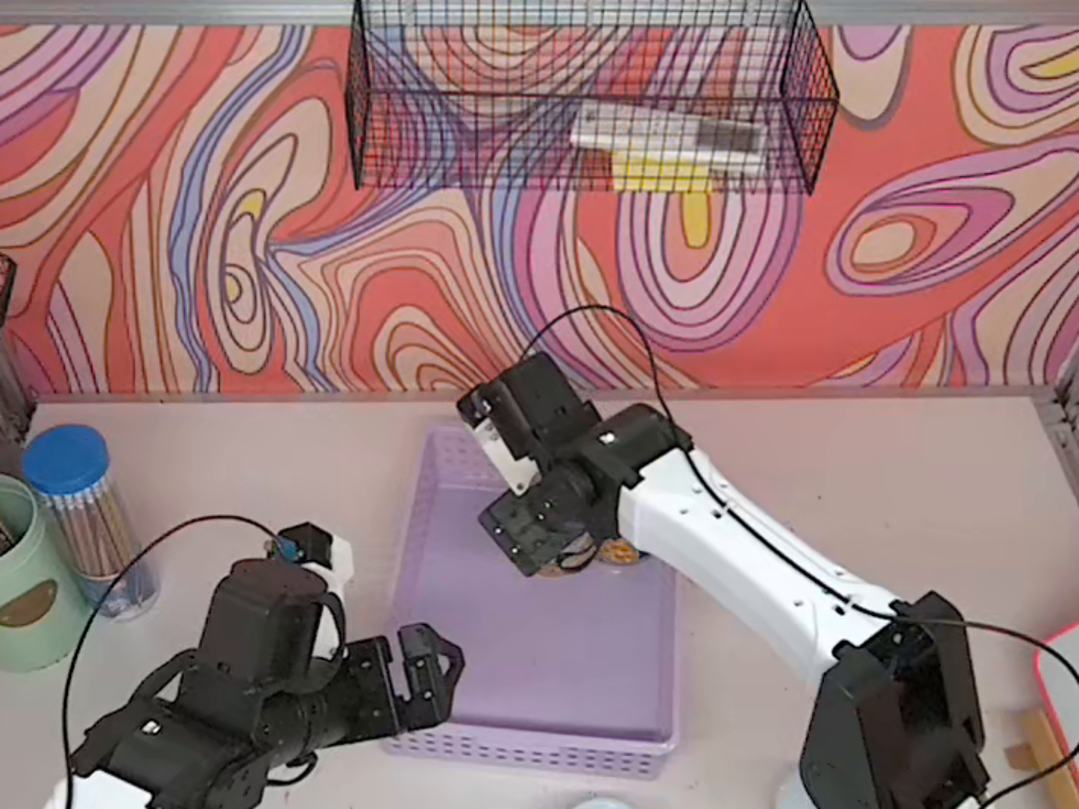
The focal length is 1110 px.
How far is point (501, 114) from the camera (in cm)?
103.1
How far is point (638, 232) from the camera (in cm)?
111.3
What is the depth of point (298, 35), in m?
0.95
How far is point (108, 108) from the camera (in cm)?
100.0
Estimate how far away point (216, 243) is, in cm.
111.7
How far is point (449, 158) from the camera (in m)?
1.04
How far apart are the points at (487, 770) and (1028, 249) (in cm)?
75.1
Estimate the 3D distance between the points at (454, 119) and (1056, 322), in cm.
68.8
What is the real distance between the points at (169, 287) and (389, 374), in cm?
25.1
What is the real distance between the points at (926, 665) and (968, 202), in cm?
62.4
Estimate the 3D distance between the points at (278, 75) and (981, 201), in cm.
67.9
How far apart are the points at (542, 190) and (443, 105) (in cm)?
13.0
